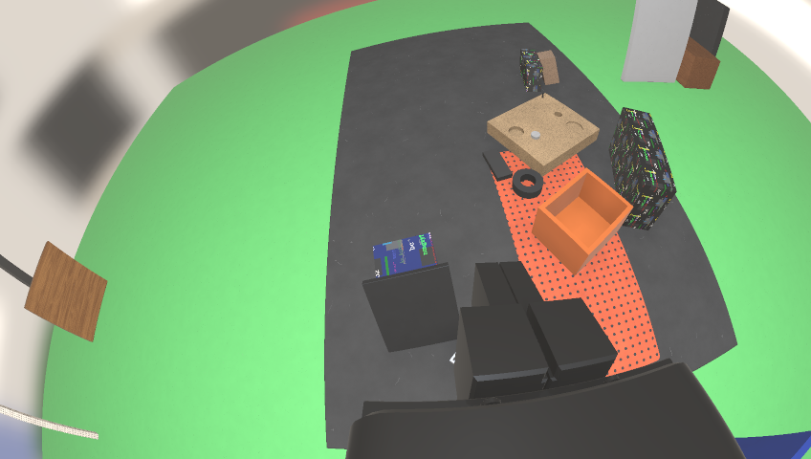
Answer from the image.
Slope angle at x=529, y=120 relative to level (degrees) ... 0 degrees
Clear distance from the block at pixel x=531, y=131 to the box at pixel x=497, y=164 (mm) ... 26 millimetres
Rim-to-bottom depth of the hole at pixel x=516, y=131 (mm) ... 9 millimetres
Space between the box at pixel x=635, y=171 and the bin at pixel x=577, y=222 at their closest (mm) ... 13 millimetres
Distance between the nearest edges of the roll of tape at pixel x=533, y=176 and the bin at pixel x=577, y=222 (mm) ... 49 millimetres
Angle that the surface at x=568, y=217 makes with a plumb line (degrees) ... 90 degrees
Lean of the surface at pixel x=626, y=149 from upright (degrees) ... 0 degrees
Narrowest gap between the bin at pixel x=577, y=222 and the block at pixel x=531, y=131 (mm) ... 75 millimetres
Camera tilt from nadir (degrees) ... 34 degrees
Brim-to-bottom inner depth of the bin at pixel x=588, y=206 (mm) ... 69 millimetres
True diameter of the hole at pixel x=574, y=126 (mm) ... 41 millimetres
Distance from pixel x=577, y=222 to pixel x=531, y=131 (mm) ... 227 millimetres
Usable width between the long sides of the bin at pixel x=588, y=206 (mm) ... 94 millimetres
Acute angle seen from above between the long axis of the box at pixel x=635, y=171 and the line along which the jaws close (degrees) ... 73 degrees
